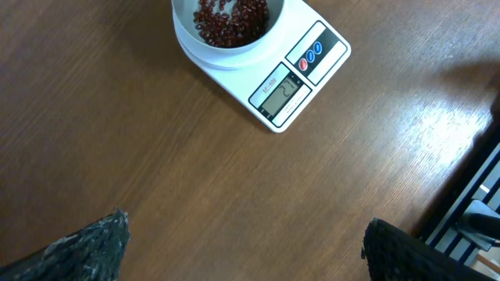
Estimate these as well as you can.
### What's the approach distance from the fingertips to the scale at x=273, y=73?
261 mm

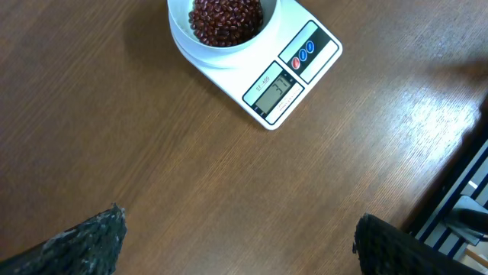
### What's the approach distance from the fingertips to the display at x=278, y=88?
253 mm

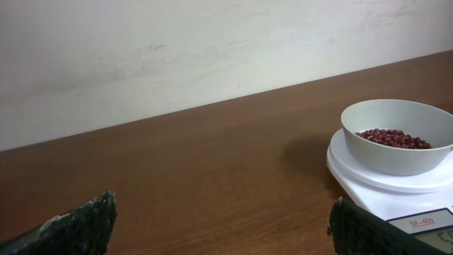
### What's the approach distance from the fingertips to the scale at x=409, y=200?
120 mm

